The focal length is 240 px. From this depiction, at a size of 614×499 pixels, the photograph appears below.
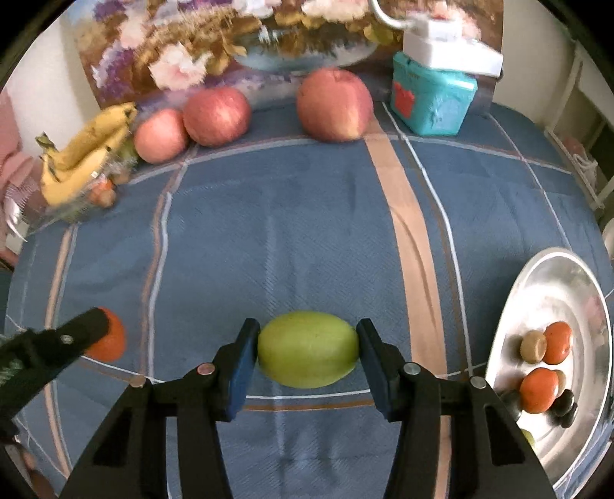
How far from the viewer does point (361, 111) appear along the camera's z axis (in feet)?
0.581

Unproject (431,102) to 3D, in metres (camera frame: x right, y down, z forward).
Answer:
(0.126, -0.161, 0.171)

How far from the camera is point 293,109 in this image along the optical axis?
24.8 cm

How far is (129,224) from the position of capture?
0.198m

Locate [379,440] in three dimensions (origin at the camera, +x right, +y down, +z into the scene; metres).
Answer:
(0.045, 0.110, 0.111)

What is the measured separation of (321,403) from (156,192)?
251mm

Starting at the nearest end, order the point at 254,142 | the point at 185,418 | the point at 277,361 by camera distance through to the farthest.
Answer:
the point at 185,418
the point at 277,361
the point at 254,142

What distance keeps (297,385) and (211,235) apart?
132 mm

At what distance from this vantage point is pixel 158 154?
0.216m

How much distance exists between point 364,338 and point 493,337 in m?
0.113

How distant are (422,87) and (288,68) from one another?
155mm

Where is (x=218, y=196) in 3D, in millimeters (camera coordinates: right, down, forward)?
(-77, -59, 193)

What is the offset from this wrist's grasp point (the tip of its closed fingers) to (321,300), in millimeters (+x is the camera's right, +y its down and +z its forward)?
(9, -13, 20)

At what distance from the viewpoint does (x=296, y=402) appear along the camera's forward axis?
0.416 ft

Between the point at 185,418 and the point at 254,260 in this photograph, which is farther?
the point at 254,260

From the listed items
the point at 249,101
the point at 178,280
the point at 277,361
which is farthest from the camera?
the point at 249,101

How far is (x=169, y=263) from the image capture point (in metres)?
0.174

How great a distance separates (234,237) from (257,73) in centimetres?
21.2

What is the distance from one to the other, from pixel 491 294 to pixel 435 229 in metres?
0.068

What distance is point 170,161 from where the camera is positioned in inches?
9.10

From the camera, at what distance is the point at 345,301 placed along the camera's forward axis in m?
0.148

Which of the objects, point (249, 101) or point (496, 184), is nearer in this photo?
point (496, 184)

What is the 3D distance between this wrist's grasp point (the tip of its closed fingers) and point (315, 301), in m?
0.024

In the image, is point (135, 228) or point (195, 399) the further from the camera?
point (135, 228)

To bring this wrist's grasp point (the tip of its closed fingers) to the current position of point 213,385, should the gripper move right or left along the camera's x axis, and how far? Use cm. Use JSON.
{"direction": "left", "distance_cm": 3.4}

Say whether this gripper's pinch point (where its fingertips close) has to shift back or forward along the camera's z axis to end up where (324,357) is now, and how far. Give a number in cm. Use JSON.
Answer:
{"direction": "back", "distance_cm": 3.2}

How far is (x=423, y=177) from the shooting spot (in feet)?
0.593
